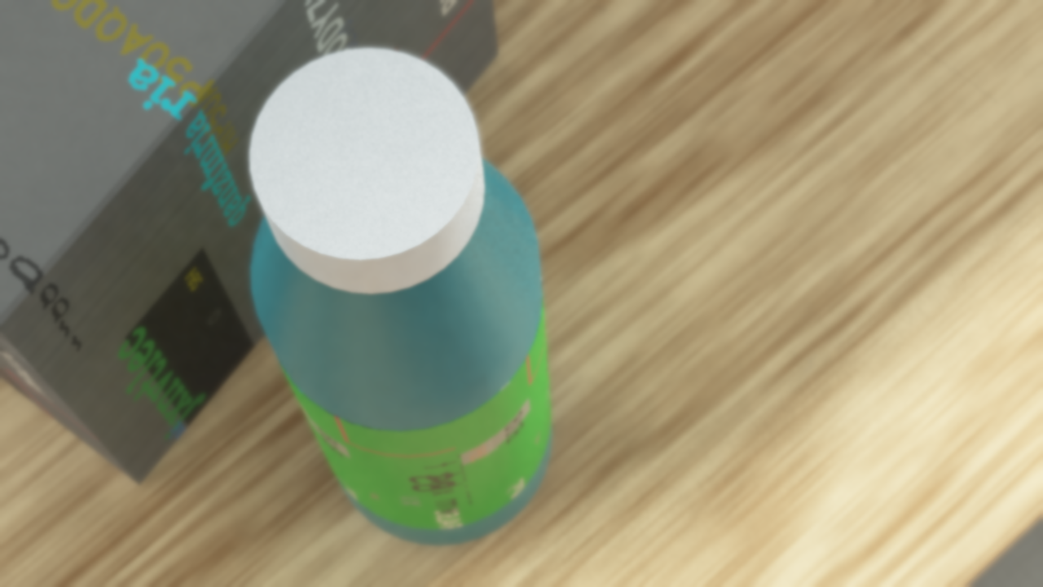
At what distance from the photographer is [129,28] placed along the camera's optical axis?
0.307m

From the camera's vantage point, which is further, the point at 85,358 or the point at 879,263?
the point at 879,263

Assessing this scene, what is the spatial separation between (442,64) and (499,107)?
0.085 ft

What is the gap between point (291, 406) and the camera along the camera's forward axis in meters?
0.389

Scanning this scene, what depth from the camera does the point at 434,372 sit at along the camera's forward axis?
28.2cm

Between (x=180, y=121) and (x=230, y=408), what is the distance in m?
0.100

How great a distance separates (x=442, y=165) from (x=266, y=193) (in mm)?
23

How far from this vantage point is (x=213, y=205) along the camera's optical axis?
333mm

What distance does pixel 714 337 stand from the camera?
0.391 metres

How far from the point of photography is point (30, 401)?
1.283 ft

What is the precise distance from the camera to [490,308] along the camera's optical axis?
28.0 cm

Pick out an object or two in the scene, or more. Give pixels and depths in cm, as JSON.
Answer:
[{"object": "bottle", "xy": [402, 295], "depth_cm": 26.6}]

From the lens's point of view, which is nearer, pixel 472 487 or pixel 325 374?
pixel 325 374

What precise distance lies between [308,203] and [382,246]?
0.45 inches

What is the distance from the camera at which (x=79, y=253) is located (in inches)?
11.82

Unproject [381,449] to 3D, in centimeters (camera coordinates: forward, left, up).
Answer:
(31.2, 2.2, -2.5)

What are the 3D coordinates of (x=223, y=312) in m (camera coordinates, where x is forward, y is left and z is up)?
(0.367, 0.056, -0.004)
